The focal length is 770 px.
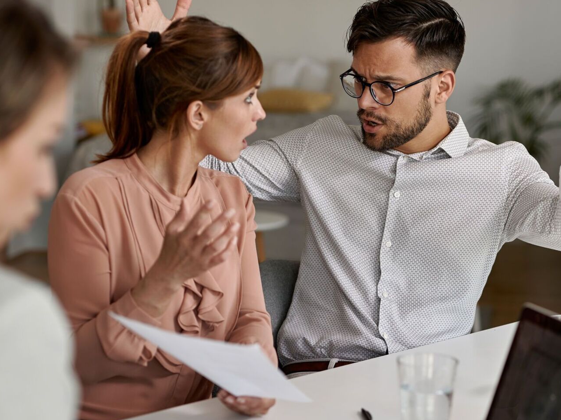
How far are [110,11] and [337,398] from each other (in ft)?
16.2

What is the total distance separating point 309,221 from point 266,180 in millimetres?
143

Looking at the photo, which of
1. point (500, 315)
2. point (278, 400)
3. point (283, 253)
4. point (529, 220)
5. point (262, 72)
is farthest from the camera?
point (283, 253)

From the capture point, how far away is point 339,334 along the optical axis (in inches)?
67.7

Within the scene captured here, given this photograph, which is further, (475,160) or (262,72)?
(475,160)

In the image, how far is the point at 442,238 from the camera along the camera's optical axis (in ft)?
5.67

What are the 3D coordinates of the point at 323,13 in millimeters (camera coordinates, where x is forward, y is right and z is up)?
(5757, 320, 1458)

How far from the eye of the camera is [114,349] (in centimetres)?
112

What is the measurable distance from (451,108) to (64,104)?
5180 millimetres

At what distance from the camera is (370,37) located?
1757mm

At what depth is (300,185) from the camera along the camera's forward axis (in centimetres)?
184

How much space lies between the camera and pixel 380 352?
67.1 inches

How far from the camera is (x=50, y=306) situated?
0.54m

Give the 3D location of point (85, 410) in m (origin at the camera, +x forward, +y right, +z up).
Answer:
(1.22, -0.31, -0.32)

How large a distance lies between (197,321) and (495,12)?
4793mm

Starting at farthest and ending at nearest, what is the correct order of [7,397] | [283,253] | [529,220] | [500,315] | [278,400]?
[283,253] > [500,315] > [529,220] > [278,400] > [7,397]

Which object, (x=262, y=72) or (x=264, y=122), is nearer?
(x=262, y=72)

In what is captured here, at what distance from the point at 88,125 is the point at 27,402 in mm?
4926

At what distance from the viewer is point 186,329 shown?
4.11 feet

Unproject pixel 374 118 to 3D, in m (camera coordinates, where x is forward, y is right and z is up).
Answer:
(1.75, 0.21, 0.21)

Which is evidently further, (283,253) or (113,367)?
(283,253)

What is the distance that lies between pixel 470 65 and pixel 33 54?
5.28 meters

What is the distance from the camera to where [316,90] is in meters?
5.65
